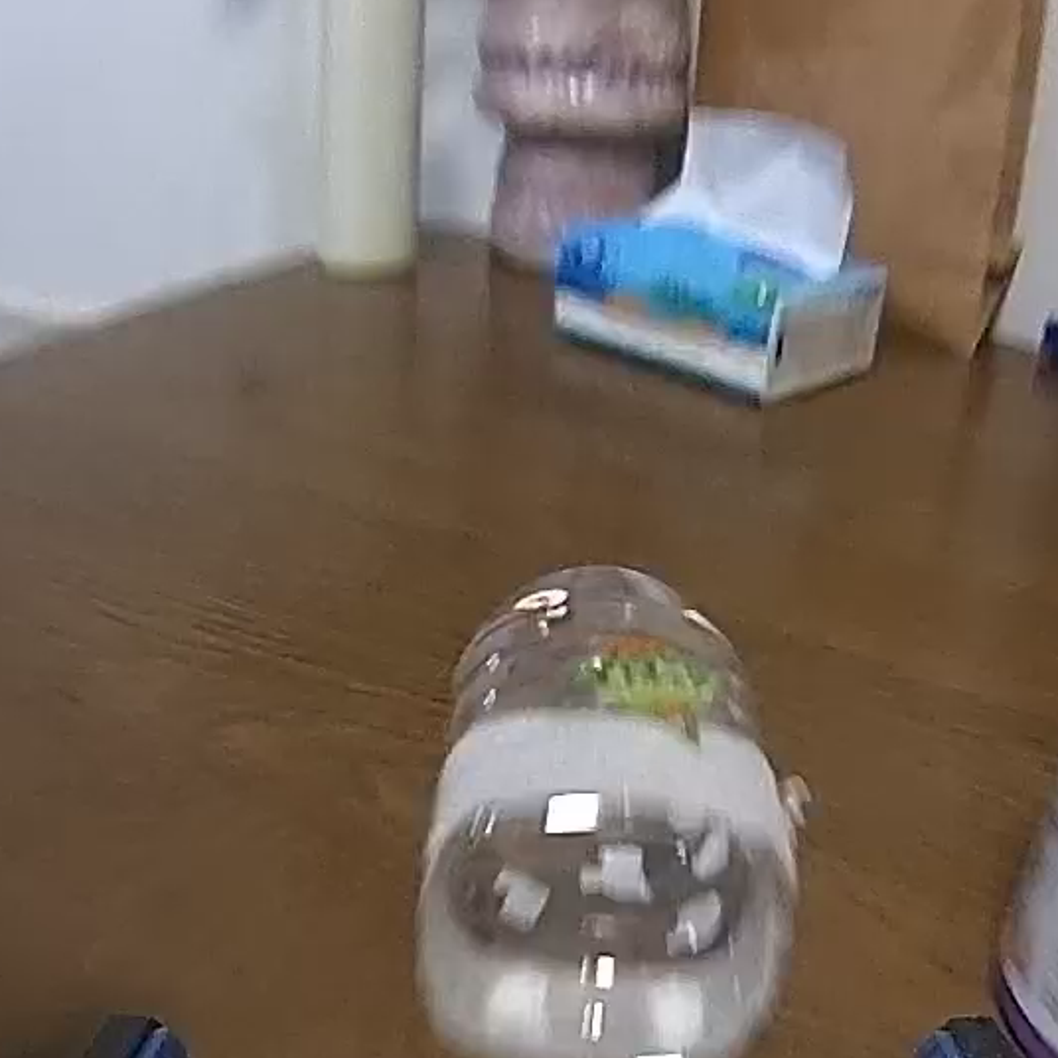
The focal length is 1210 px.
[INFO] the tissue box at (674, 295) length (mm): 164
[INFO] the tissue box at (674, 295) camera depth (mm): 542
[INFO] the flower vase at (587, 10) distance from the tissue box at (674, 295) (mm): 232
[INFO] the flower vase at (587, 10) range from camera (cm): 62.5
